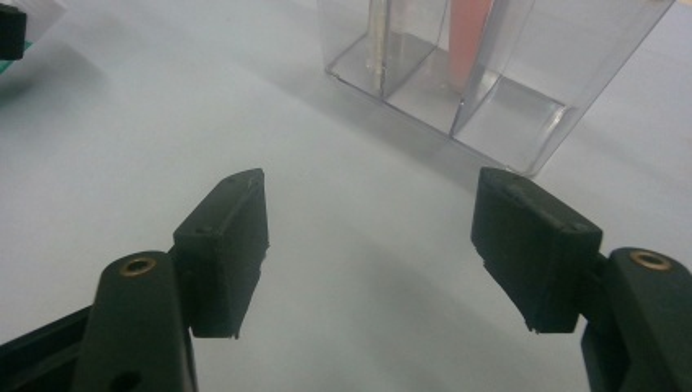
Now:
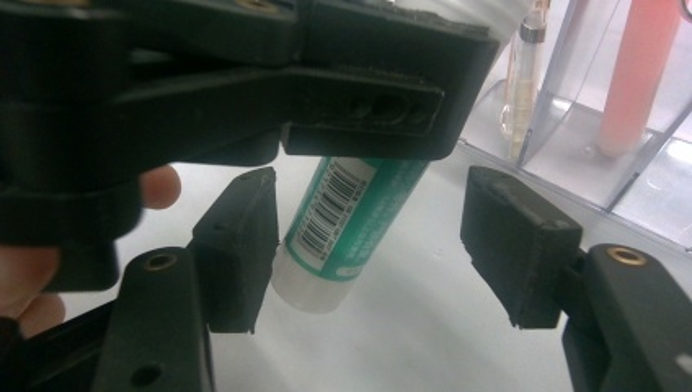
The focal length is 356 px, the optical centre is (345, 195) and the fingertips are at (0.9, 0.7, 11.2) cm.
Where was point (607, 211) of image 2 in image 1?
[451, 138]
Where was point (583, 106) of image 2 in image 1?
[443, 51]
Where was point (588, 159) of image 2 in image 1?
[441, 94]
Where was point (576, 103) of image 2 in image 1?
[438, 48]
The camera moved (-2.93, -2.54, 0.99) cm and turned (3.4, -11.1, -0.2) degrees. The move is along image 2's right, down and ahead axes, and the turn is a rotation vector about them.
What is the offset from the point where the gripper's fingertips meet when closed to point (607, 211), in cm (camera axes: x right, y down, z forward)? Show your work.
Match in image 1: (451, 138)
Lens distortion: small
Corrected for the turn = (451, 138) rotated by (-3.4, 11.1, 0.2) degrees = (531, 156)
Shift in x = 531 − 607 = -76 px
Pixels from centre = 531 − 345 = 186 px
Depth = (focal length × move right − pixels from centre × move ahead) / shift = (356 × (-2.93) − 186 × 0.99) / (-76) = (-1043.08 − 184.14) / (-76) = -1227.22 / (-76) = 16.1 cm
Right of the camera ≈ 12.0 cm
Down from the camera ≈ 0.7 cm
Offset = (right, down, depth) − fingertips = (12.0, 0.7, 16.1) − (0.9, 0.7, 11.2) = (11.1, 0.0, 4.9) cm
Between the fingers? no
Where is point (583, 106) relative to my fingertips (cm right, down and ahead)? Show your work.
Match in image 1: (443, 51)
Lens distortion: small
Corrected for the turn = (443, 51) rotated by (-3.4, 11.1, 0.2) degrees = (520, 66)
Shift in x = 520 − 583 = -63 px
Pixels from centre = 520 − 345 = 175 px
Depth = (focal length × move right − pixels from centre × move ahead) / shift = (356 × (-2.93) − 175 × 0.99) / (-63) = (-1043.08 − 173.25) / (-63) = -1216.33 / (-63) = 19.3 cm
Right of the camera ≈ 13.1 cm
Down from the camera ≈ -4.8 cm
Offset = (right, down, depth) − fingertips = (13.1, -4.8, 19.3) − (0.9, 0.7, 11.2) = (12.2, -5.5, 8.1) cm
Between the fingers? no
